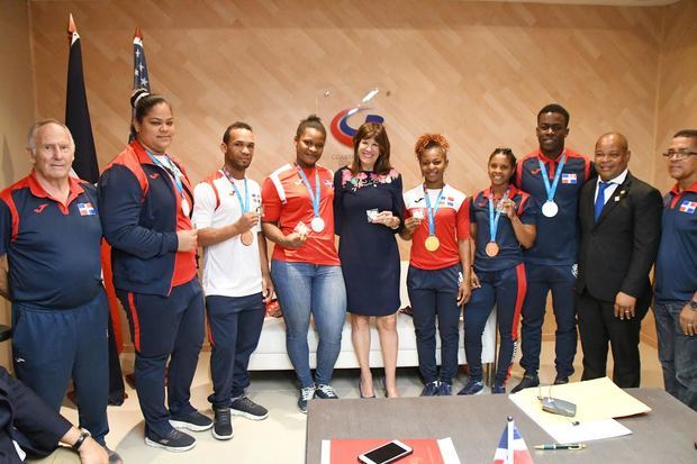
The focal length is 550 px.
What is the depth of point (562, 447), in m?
1.556
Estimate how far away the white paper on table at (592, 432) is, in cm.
164.4
